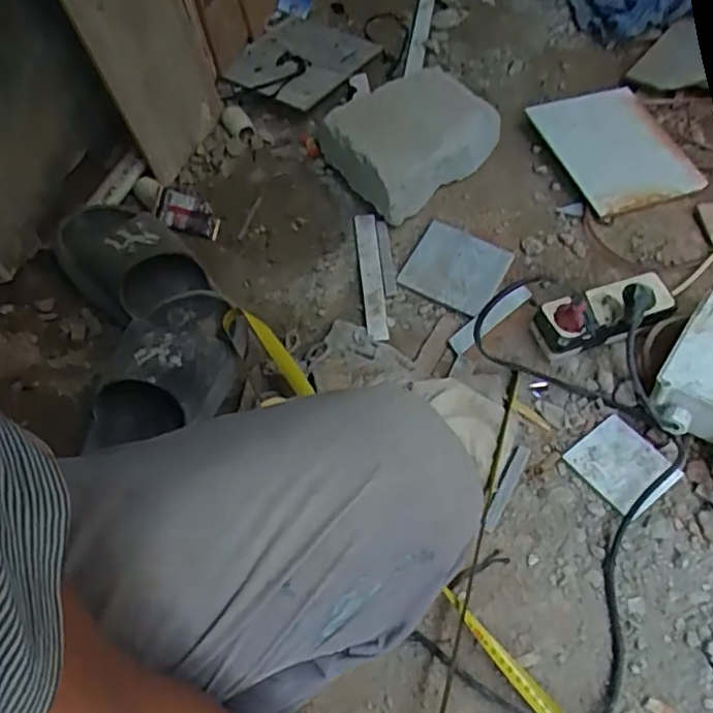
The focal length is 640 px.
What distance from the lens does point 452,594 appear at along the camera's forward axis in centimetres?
58.9

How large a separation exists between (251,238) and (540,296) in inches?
14.92

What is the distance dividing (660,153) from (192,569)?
0.882 m

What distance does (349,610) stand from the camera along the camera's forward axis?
11.79 inches

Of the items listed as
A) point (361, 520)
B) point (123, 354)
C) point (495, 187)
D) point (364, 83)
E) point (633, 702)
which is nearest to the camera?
point (361, 520)

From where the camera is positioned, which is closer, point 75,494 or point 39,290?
point 75,494

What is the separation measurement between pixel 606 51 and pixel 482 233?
1.481 feet

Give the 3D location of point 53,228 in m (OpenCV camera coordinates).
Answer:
(-0.373, -0.157, 0.783)

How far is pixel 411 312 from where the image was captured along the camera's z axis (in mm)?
778

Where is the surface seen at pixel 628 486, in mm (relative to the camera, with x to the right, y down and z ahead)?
(279, 133, 659)

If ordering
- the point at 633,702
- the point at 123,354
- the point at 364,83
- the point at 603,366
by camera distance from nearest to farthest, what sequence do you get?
the point at 633,702 < the point at 123,354 < the point at 603,366 < the point at 364,83

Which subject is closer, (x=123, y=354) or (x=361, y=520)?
(x=361, y=520)

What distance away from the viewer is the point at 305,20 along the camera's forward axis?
107.0cm

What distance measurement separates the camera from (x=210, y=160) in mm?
906

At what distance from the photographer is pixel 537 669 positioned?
22.84 inches

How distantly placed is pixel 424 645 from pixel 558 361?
345mm

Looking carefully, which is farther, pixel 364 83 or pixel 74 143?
pixel 364 83

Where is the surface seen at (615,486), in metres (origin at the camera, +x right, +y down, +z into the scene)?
(0.266, 0.134, 0.661)

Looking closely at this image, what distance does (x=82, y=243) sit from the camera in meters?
0.740

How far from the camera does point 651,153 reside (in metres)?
0.908

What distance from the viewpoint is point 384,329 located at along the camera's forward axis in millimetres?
752

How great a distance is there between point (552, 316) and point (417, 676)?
1.298 ft

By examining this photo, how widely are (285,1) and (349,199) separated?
0.436m
